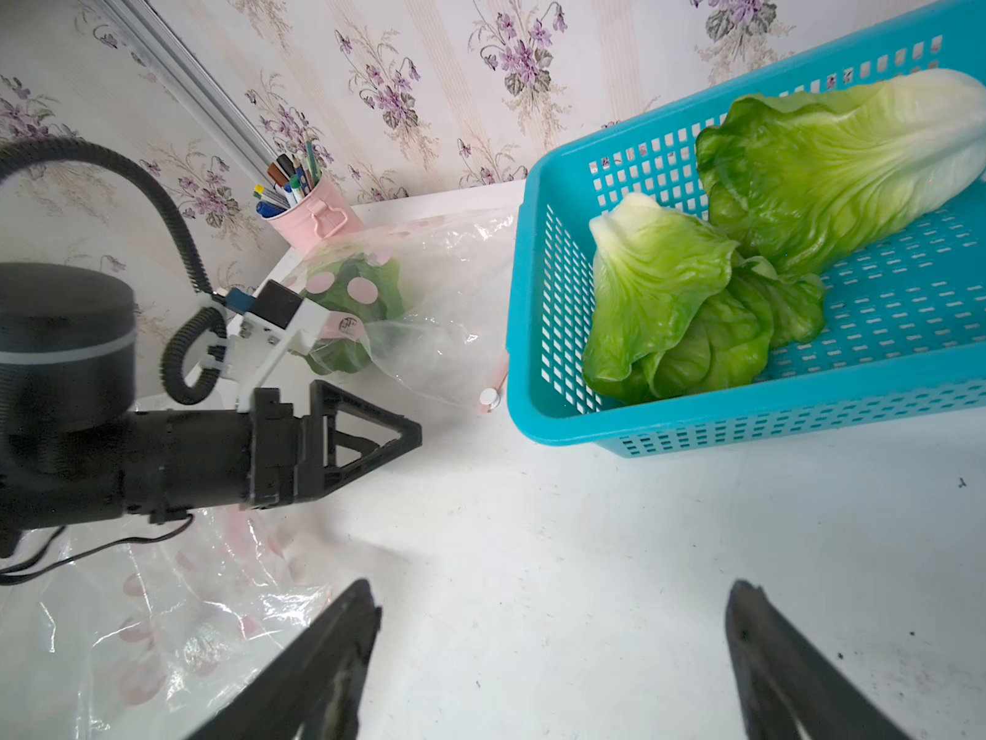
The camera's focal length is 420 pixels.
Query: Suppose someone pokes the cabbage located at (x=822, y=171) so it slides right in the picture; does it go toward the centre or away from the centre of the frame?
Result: away from the centre
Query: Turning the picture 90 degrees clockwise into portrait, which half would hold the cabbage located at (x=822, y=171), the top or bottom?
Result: bottom
